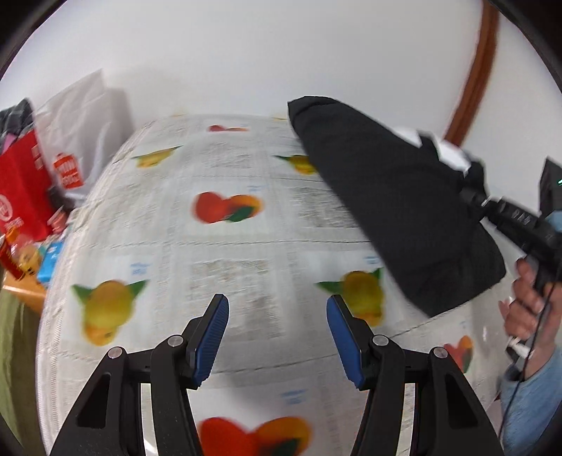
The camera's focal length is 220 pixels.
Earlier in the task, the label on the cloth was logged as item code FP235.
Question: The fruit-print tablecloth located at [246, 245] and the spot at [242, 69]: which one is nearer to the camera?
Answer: fruit-print tablecloth located at [246, 245]

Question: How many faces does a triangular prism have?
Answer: A triangular prism has five faces.

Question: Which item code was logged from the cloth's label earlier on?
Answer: FP235

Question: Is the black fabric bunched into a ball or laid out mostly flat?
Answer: It is laid out mostly flat, with part of it lifted at one side.

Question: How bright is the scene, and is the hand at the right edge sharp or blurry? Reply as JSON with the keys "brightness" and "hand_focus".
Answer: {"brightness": "bright", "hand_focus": "blurry"}

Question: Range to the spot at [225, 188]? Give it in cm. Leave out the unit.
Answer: 25.4

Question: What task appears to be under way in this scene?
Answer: Someone seems to be handling or folding a piece of dark cloth on a table using hand-held grippers.

